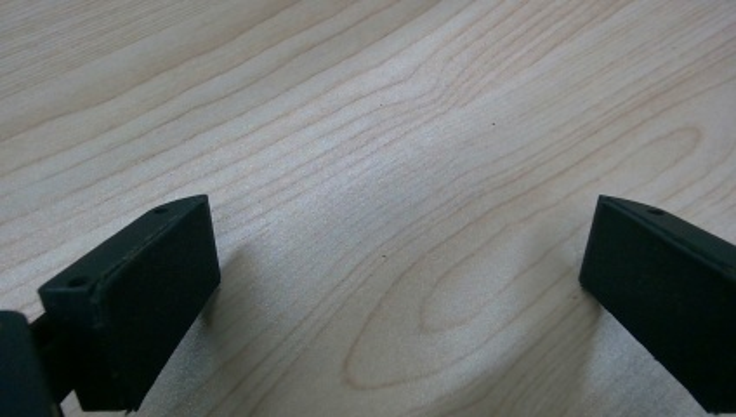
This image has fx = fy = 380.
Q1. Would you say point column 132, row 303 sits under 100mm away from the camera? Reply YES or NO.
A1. YES

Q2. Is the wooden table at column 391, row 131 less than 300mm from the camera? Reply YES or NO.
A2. YES

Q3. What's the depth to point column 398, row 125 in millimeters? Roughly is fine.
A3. 154mm

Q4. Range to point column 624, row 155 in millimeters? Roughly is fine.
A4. 149mm

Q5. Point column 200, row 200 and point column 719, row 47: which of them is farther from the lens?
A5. point column 719, row 47

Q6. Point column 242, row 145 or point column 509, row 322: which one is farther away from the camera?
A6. point column 242, row 145

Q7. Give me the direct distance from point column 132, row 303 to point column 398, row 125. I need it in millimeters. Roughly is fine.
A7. 116mm

